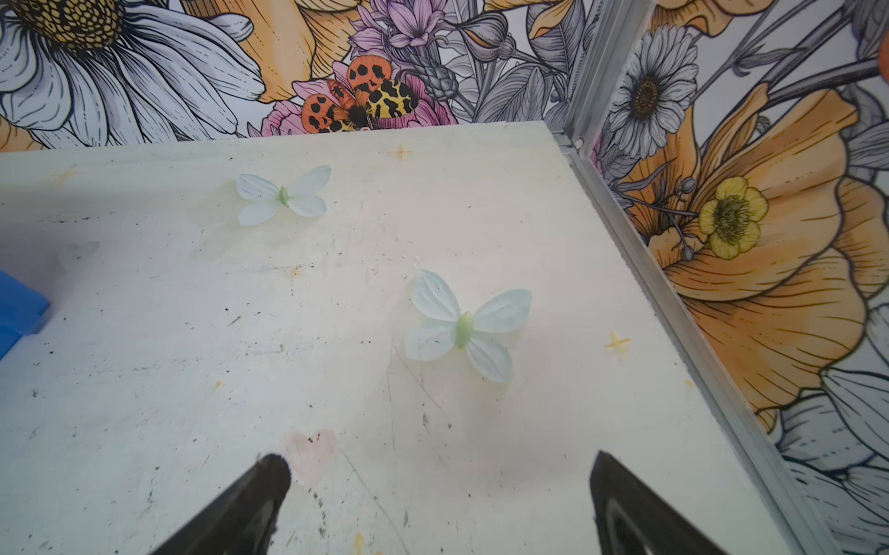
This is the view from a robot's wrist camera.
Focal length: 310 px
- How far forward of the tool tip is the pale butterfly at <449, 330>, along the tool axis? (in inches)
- 5.9 in
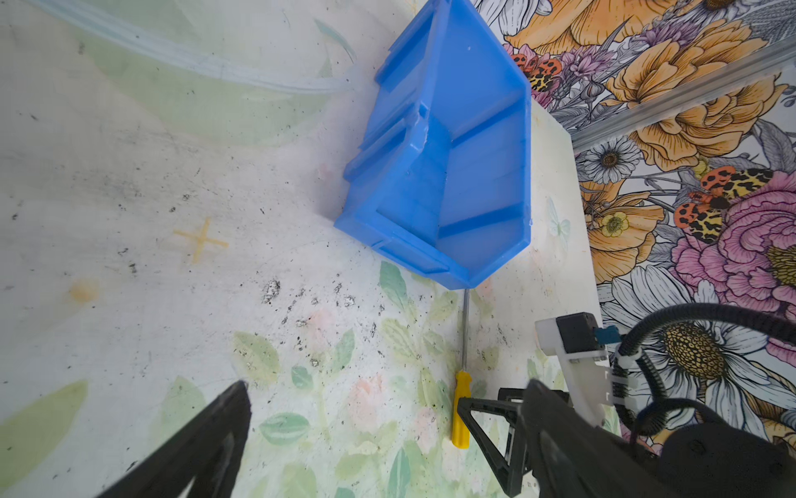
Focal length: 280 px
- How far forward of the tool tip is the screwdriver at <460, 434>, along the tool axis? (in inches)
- 4.4 in
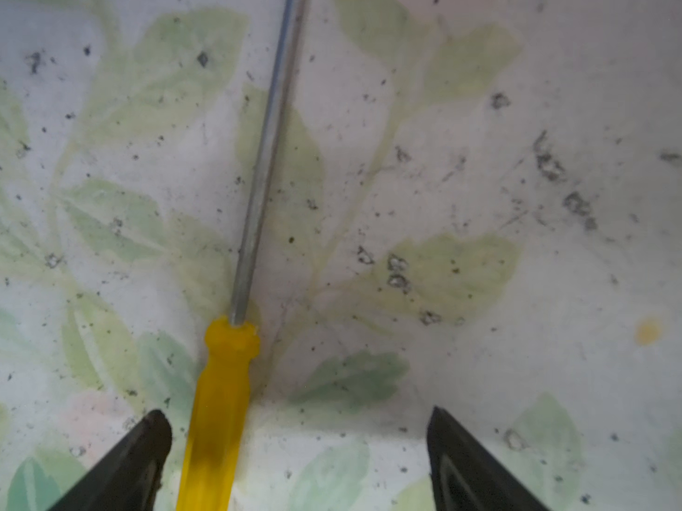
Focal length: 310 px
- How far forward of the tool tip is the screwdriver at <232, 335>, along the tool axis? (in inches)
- 0.6 in
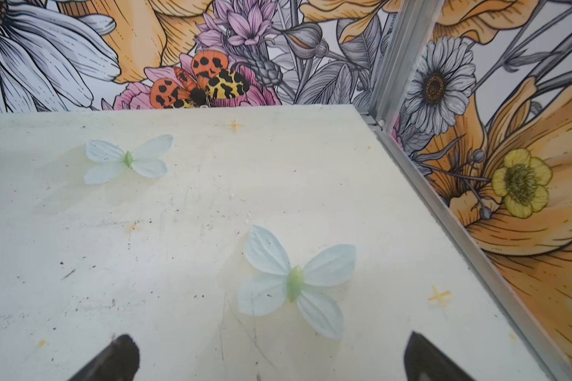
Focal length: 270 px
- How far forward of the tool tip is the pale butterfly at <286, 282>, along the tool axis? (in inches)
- 4.4 in
